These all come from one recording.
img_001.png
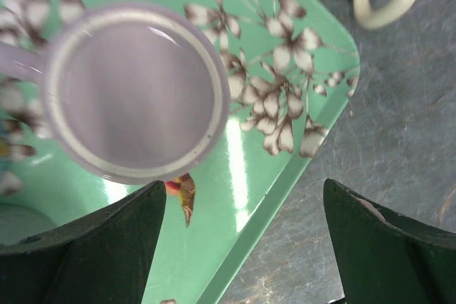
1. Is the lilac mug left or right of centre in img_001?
left
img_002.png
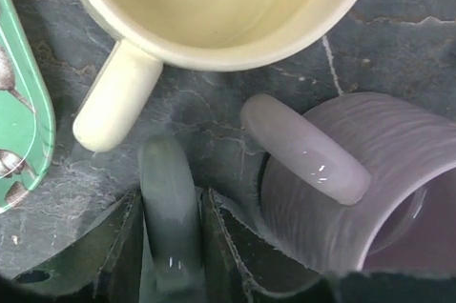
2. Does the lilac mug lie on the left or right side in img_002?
right
